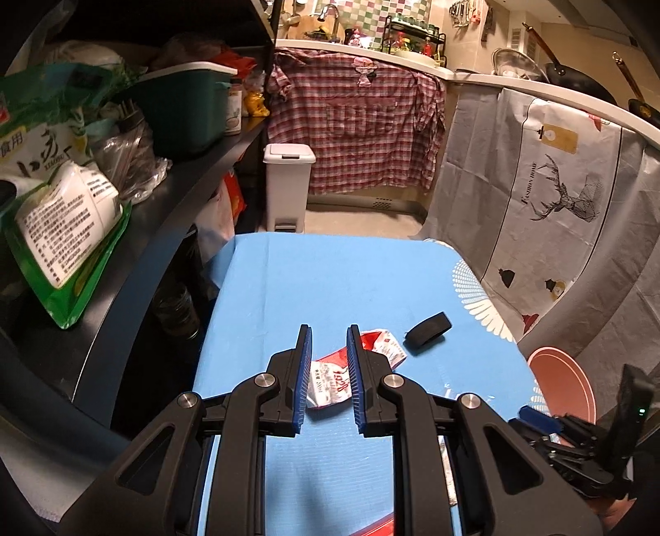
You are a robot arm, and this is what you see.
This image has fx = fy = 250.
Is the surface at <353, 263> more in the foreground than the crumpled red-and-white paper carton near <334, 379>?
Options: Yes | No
No
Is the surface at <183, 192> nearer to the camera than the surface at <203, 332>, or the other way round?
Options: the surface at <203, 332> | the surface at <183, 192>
the surface at <183, 192>
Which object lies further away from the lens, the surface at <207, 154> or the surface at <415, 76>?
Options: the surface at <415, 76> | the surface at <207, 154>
the surface at <415, 76>
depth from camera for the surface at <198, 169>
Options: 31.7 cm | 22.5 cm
31.7 cm
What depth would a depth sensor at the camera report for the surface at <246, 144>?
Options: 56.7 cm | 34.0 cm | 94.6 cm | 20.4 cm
56.7 cm
